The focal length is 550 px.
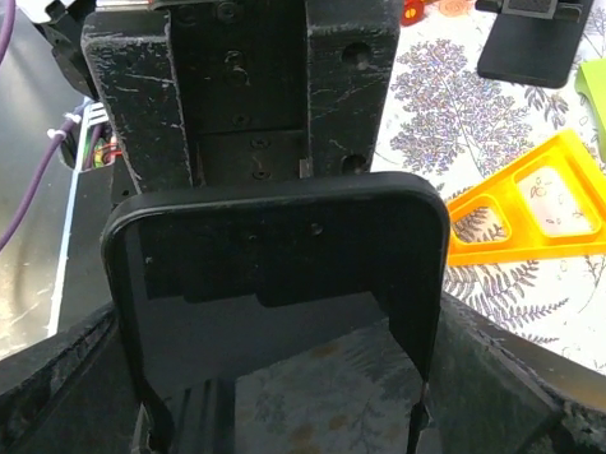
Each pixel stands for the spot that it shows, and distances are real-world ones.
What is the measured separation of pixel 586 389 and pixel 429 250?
4.3cm

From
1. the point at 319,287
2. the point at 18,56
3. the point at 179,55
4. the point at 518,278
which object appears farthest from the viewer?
the point at 18,56

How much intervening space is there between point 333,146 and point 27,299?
39.7 cm

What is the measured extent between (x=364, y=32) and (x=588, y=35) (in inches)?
15.87

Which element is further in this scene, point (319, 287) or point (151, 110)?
point (151, 110)

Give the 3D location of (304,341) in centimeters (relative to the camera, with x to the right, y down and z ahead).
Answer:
(0.0, 2.5, 12.1)

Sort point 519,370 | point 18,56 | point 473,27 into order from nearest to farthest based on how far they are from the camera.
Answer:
point 519,370, point 473,27, point 18,56

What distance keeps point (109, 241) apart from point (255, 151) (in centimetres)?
6.0

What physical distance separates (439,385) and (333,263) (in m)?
0.041

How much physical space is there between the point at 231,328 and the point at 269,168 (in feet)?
0.186

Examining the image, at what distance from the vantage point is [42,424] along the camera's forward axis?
8.0 cm

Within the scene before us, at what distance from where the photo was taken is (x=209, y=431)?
0.129 meters

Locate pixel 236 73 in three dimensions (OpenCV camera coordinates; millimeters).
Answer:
(-17, -39, 141)

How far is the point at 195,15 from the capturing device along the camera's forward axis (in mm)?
132

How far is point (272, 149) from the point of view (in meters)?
0.156

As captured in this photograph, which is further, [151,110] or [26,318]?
[26,318]

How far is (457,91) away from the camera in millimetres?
457

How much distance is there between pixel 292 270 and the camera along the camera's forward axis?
0.370 ft

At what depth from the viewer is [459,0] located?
508mm

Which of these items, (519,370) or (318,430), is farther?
(318,430)

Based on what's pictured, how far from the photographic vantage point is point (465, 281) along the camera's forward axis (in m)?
0.375

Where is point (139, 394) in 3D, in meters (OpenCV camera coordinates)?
(-0.038, 0.039, 0.126)

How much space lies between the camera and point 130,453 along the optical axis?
0.124 metres
